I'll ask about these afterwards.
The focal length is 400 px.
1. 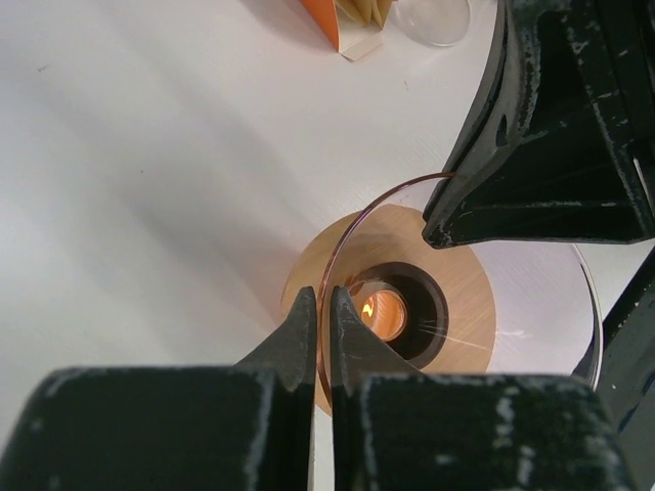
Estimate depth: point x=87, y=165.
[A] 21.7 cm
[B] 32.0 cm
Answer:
B
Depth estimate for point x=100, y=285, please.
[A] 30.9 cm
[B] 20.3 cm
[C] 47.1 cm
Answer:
A
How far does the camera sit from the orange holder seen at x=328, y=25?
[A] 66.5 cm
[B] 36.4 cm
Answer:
B
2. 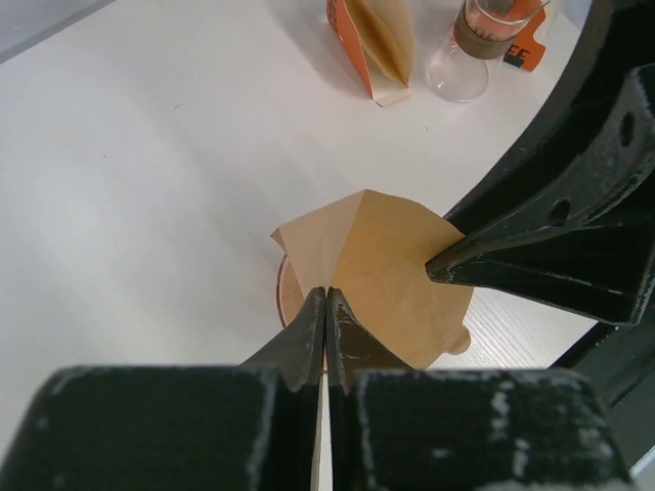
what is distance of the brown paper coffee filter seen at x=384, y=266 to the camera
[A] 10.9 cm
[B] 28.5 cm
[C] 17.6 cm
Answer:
C
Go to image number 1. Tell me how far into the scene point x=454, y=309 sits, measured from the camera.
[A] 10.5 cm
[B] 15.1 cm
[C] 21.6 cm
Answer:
C
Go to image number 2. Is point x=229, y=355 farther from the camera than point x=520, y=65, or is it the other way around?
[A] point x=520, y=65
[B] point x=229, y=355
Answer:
A
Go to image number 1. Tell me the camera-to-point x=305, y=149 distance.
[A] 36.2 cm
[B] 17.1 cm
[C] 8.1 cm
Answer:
A
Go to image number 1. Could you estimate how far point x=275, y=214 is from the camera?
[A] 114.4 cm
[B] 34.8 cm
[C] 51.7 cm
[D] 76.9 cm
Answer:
B
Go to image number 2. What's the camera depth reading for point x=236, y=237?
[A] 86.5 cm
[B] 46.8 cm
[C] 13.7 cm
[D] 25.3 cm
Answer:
B
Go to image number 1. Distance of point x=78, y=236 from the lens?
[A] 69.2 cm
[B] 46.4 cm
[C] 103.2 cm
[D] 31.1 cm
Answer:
D
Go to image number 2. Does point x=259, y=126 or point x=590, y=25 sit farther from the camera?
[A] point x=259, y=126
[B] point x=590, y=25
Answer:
A
